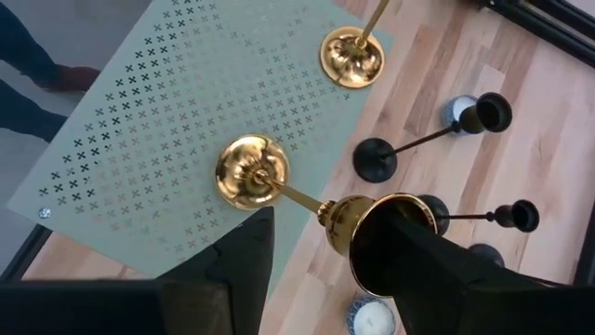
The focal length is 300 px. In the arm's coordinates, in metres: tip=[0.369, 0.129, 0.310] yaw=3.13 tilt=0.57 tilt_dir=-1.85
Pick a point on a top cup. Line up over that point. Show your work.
Top cup: at (377, 244)
Spot straight below the gripper: (278, 223)
Gap right in the image: about 0.013 m
Gap up in the image: about -0.008 m
Image right, in the arm's axes = (cos(yaw), sin(yaw)) = (cos(3.13), sin(3.13)) = (-1.000, 0.012)
Image up, in the arm's axes = (-sin(yaw), cos(yaw)) = (-0.012, -1.000)
Move = gap right * image right + gap up * image up = 0.013 * (-1.000, 0.012) + (-0.008) * (-0.012, -1.000) = (-0.013, 0.008) m
Goal = tip + move = (0.369, 0.129) + (-0.013, 0.008) = (0.356, 0.137) m
Length of the move = sqrt((-0.013)^2 + 0.008^2) = 0.015 m
Lined up already (within 0.02 m)? 0.015 < 0.02, so yes
